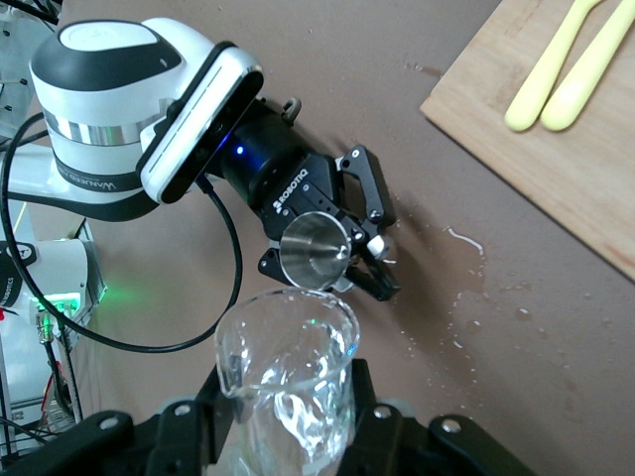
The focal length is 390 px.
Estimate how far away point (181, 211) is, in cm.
60.3
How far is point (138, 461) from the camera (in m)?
0.103
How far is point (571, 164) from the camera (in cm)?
27.3
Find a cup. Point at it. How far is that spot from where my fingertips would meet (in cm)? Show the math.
Where the fingertips would meet: pixel (294, 379), depth ≈ 16.4 cm
Cup: pixel (285, 342), depth ≈ 15.5 cm
Ahead = object depth - fingertip depth = 15.5 - 16.4 = -0.9 cm
Right of the fingertips ≈ -0.3 cm
Down from the fingertips ≈ -1.8 cm
Distance = √(ahead² + right² + down²) = √((-0.9)² + (-0.3)² + (-1.8)²) = 2.0 cm
